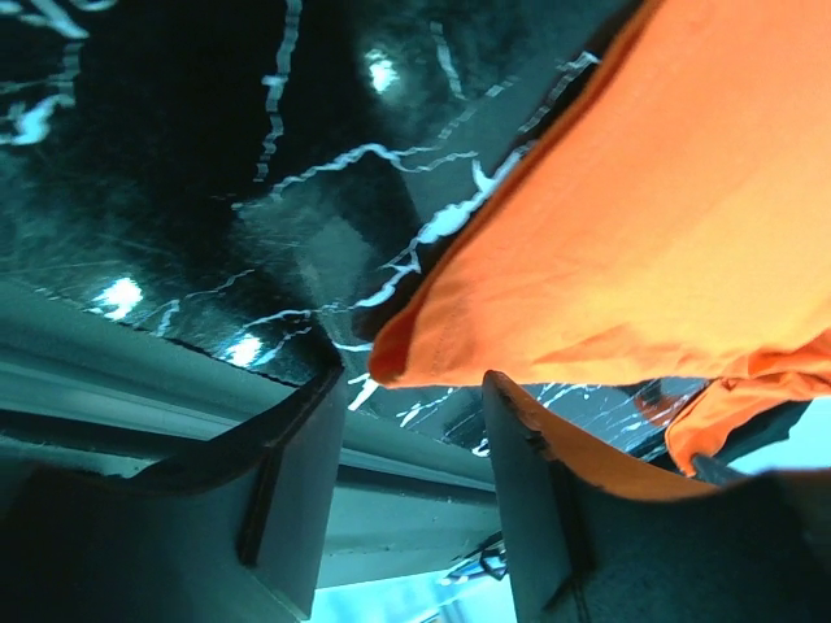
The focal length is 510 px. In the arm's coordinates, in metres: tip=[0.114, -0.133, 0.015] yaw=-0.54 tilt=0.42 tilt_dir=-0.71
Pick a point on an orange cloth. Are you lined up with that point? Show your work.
Orange cloth: at (653, 245)
Where the gripper would land: (411, 381)
Gap right in the picture ~ 0.088 m
Gap up in the picture ~ 0.014 m
Picture right, in the arm's axes = (cos(yaw), sin(yaw)) = (cos(-0.54), sin(-0.54)) = (0.858, -0.514)
Picture up, in the arm's axes = (-sin(yaw), cos(yaw)) = (0.514, 0.858)
Move = gap right * picture right + gap up * picture up = 0.088 * (0.858, -0.514) + 0.014 * (0.514, 0.858) = (0.083, -0.033) m
New position = tip + move = (0.114, -0.133) + (0.083, -0.033) = (0.197, -0.166) m
Distance to move = sqrt(0.083**2 + (-0.033)**2) = 0.089 m
Lined up (within 0.02 m)? 0.089 >= 0.02, so no
